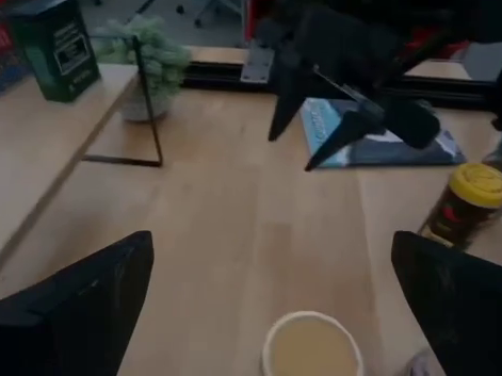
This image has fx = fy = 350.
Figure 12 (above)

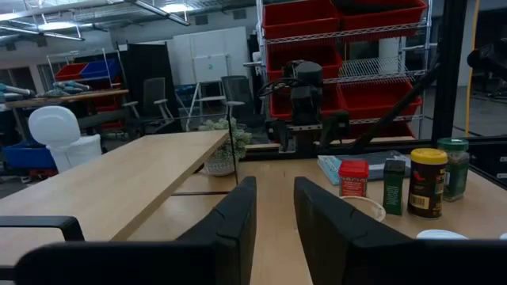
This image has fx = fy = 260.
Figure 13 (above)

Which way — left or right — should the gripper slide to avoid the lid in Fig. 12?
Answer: Left
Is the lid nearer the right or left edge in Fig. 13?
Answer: Right
